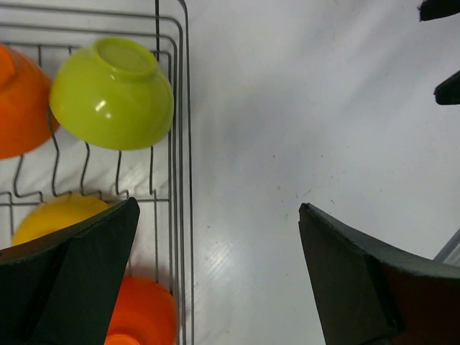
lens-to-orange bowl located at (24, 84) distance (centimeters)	23.4
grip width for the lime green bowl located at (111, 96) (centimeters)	10.3
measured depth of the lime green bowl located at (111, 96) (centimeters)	22.6
